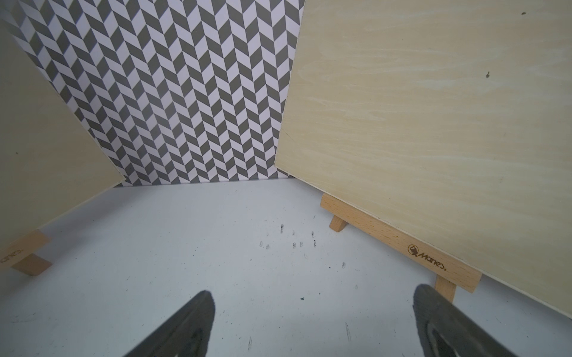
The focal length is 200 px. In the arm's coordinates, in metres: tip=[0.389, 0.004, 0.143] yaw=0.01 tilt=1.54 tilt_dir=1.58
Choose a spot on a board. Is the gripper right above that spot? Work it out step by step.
Board: at (427, 118)
Spot straight below the gripper: below the image
Offset right in the image ~ 0.135 m
Offset up in the image ~ 0.157 m
Image right, in the arm's axes = (cos(yaw), sin(yaw)) = (cos(0.01), sin(0.01)) = (1.000, 0.010)
Image up, in the arm's axes = (-sin(yaw), cos(yaw)) = (-0.010, 1.000)
Move = offset right * image right + offset up * image up = 0.135 * (1.000, 0.010) + 0.157 * (-0.010, 1.000) = (0.133, 0.158) m
Target = tip + move = (0.389, 0.004) + (0.133, 0.158) = (0.522, 0.162) m
Length of the move = sqrt(0.133**2 + 0.158**2) = 0.207 m
Lined up (within 0.02 m)? 0.207 >= 0.02, so no
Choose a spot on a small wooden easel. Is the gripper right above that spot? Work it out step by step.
Small wooden easel: at (455, 273)
Spot straight below the gripper: below the image
Offset right in the image ~ 0.155 m
Offset up in the image ~ 0.081 m
Image right, in the arm's axes = (cos(yaw), sin(yaw)) = (cos(0.01), sin(0.01)) = (1.000, 0.010)
Image up, in the arm's axes = (-sin(yaw), cos(yaw)) = (-0.010, 1.000)
Move = offset right * image right + offset up * image up = 0.155 * (1.000, 0.010) + 0.081 * (-0.010, 1.000) = (0.154, 0.083) m
Target = tip + move = (0.389, 0.004) + (0.154, 0.083) = (0.543, 0.087) m
Length of the move = sqrt(0.154**2 + 0.083**2) = 0.175 m
Lined up (within 0.02 m)? 0.175 >= 0.02, so no
